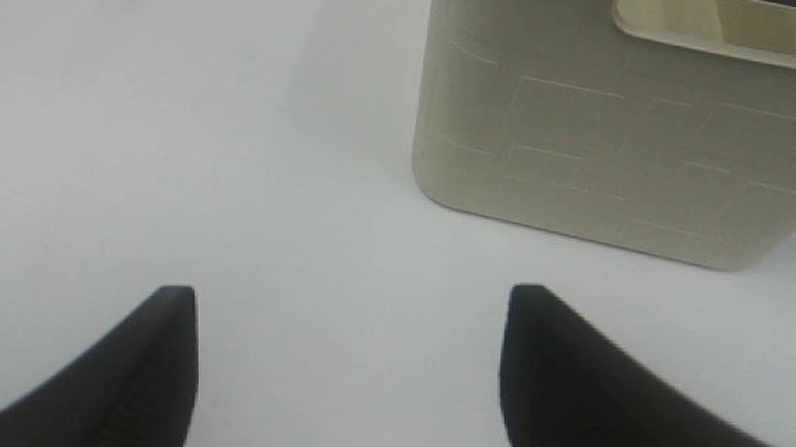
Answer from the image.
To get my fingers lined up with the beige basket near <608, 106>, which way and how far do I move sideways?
Best guess: 0.117 metres to the right.
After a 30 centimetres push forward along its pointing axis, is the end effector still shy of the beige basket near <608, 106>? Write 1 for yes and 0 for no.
0
